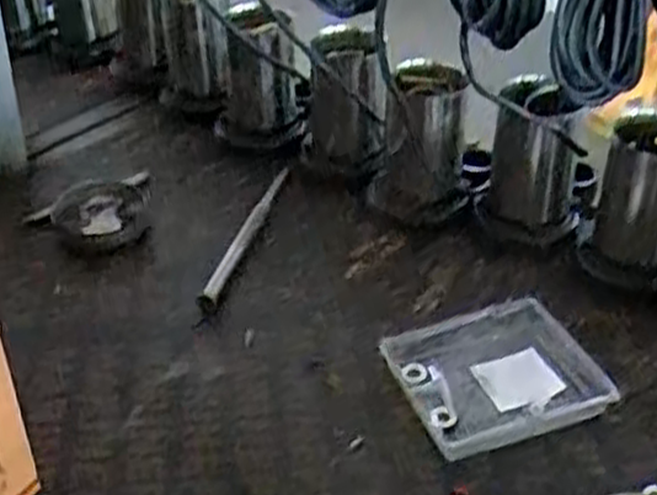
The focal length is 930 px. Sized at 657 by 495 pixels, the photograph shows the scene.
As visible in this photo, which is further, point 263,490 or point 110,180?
point 110,180

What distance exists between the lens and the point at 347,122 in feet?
3.740

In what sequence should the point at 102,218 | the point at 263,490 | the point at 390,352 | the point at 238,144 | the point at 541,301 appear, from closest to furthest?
the point at 263,490, the point at 390,352, the point at 541,301, the point at 102,218, the point at 238,144

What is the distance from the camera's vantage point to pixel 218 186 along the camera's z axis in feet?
3.793

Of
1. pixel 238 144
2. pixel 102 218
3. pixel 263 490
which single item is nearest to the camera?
pixel 263 490

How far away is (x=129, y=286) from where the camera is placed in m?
1.033

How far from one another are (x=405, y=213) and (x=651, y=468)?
0.452 m

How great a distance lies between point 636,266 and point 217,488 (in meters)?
0.491

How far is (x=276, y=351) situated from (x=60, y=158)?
0.532 meters

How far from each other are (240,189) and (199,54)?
279 millimetres

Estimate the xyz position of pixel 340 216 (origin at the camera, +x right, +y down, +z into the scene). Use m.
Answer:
(0.014, -0.038, 1.138)

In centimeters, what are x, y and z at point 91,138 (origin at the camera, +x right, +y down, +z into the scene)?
(-33.9, -15.6, 133.0)

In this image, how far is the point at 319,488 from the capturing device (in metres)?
0.776

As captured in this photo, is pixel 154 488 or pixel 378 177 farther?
pixel 378 177

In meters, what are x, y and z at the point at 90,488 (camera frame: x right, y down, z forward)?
(-0.204, 0.206, 0.796)

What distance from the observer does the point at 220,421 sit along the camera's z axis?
85.1cm

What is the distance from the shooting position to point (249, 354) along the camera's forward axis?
917 millimetres

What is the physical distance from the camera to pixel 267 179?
3.889ft

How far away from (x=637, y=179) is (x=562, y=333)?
172 millimetres

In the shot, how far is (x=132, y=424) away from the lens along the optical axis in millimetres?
831

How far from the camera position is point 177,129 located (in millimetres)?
1259

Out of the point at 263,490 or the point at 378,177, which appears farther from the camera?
the point at 378,177

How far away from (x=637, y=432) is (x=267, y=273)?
1.366 feet
